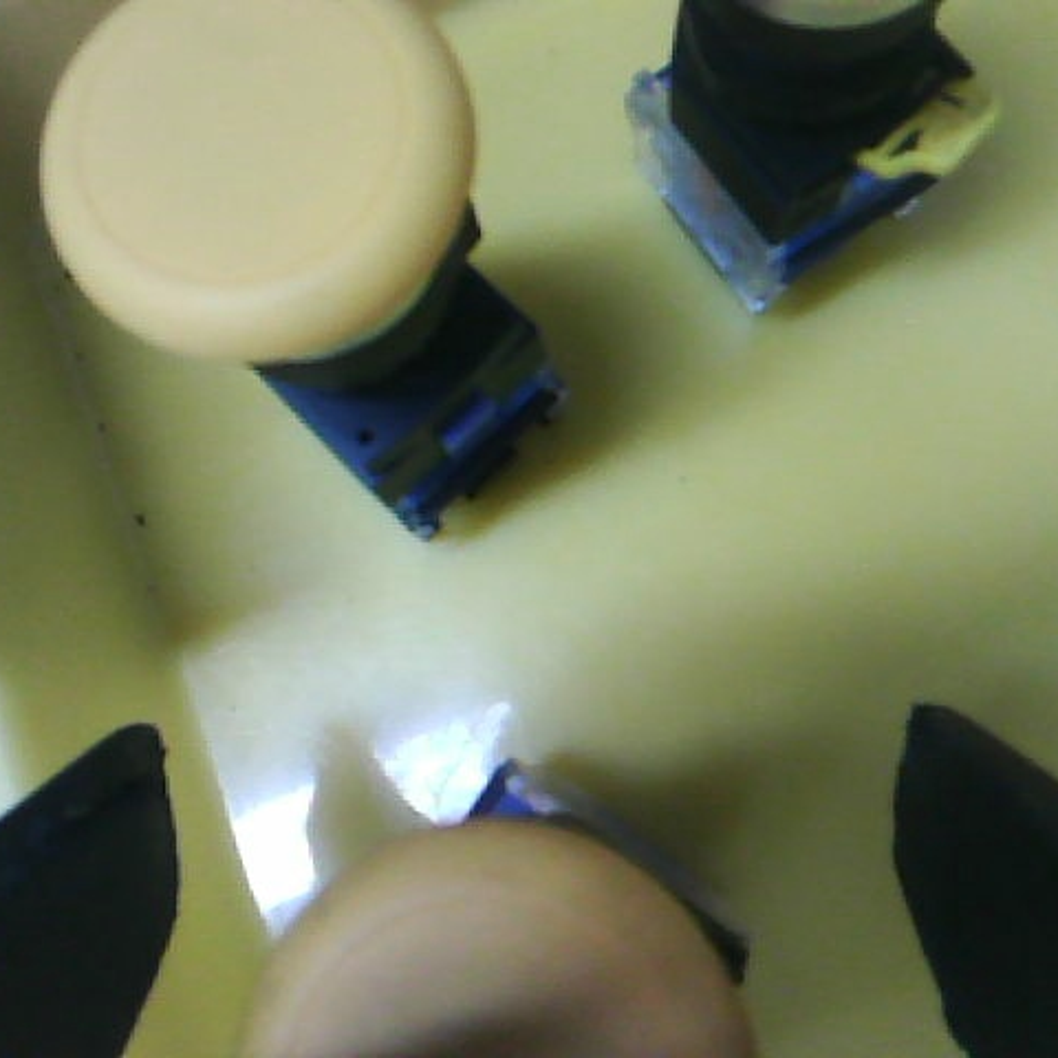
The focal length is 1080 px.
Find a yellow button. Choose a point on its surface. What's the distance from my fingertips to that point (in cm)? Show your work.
Where the fingertips would meet: at (556, 801), depth ≈ 11.7 cm
Yellow button: at (258, 159), depth ≈ 9.1 cm
Ahead = object depth - fingertip depth = 9.1 - 11.7 = -2.6 cm
Right of the fingertips ≈ -2.6 cm
Down from the fingertips ≈ -6.1 cm
Total distance = sqrt(ahead^2 + right^2 + down^2) = sqrt((-2.6)^2 + (-2.6)^2 + (-6.1)^2) = 7.1 cm
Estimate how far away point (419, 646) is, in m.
0.159
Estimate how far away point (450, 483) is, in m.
0.145
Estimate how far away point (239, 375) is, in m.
0.171
